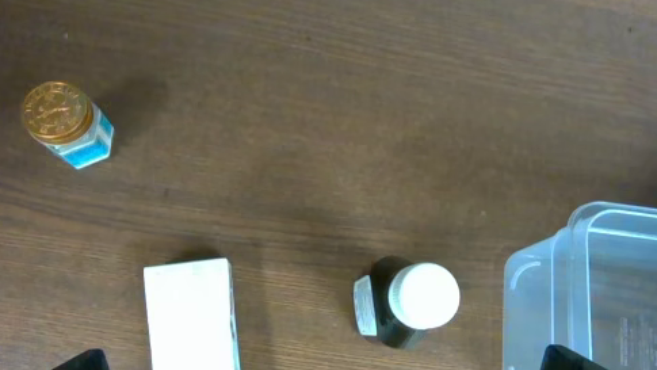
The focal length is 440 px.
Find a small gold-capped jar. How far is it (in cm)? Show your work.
Pixel: (64, 119)
Edge pixels: (46, 146), (91, 101)
Size in pixels = √((91 − 46)² + (146 − 101)²) = 64 px
Real size ≈ 3.9 cm
Depth = focal length × real size / size in pixels = 440 × 3.9 / 64 = 26.8 cm
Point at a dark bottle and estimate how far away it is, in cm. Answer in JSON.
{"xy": [407, 294], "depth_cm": 20.1}
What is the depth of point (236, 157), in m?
0.326
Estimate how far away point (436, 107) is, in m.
0.357
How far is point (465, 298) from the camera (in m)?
0.318
